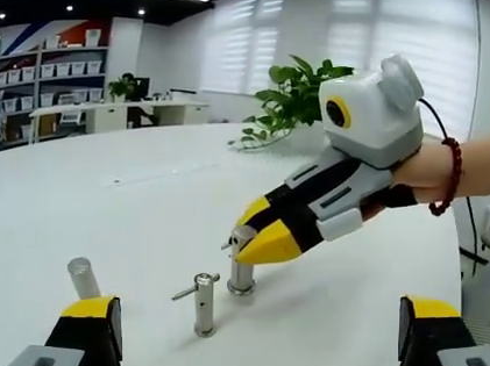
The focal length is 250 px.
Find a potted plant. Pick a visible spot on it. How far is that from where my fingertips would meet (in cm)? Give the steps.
Where the fingertips would meet: at (263, 307), depth ≈ 11.6 cm
Potted plant: at (290, 106), depth ≈ 79.6 cm
Ahead = object depth − fingertip depth = 79.6 − 11.6 = 68.0 cm
Right of the fingertips ≈ 11.3 cm
Down from the fingertips ≈ -35.4 cm
Total distance = √(ahead² + right² + down²) = √(68.0² + 11.3² + (-35.4)²) = 77.5 cm
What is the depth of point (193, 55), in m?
4.057
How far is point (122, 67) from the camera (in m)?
4.199
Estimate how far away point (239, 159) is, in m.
0.685
